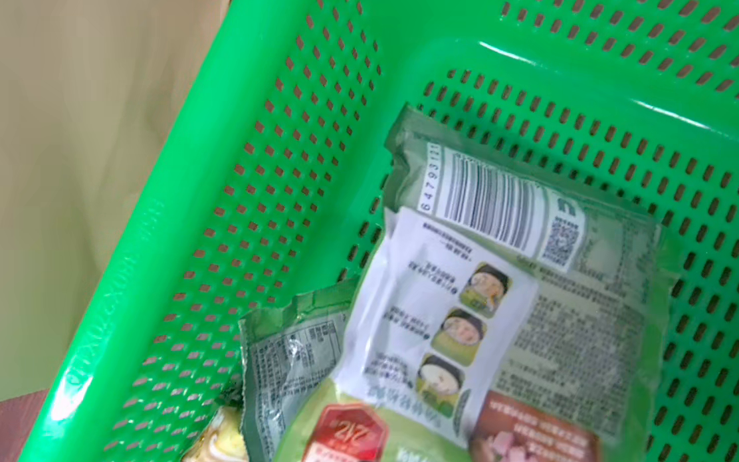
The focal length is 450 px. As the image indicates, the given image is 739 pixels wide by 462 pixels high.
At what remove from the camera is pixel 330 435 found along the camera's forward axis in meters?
0.136

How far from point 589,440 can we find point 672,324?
7.1 cm

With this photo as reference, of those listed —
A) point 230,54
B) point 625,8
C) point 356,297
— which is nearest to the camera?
point 230,54

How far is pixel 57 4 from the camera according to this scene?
0.133 metres

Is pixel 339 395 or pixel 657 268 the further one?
pixel 657 268

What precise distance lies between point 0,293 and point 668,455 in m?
0.258

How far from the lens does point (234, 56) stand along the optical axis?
0.127 meters

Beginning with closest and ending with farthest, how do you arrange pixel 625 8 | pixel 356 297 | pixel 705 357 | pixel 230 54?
pixel 230 54 → pixel 356 297 → pixel 625 8 → pixel 705 357

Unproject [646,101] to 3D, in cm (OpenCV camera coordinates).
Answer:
(11.4, -5.0, 20.3)

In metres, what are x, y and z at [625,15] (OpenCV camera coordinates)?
(0.092, -0.073, 0.177)

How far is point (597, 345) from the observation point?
0.165 metres

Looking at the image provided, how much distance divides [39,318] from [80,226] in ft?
0.119

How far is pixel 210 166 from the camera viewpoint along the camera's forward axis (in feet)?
0.420

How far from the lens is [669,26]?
175 millimetres

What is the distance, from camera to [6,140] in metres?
0.127

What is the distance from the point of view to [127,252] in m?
0.122

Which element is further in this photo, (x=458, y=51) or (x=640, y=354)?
(x=458, y=51)

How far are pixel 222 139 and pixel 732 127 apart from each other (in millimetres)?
202

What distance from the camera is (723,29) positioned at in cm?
17.0

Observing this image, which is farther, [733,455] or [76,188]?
[733,455]

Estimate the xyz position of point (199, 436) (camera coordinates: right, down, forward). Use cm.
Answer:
(-7.1, 7.9, 17.7)

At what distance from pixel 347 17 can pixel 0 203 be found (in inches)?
5.07

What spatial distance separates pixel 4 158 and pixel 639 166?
236 mm
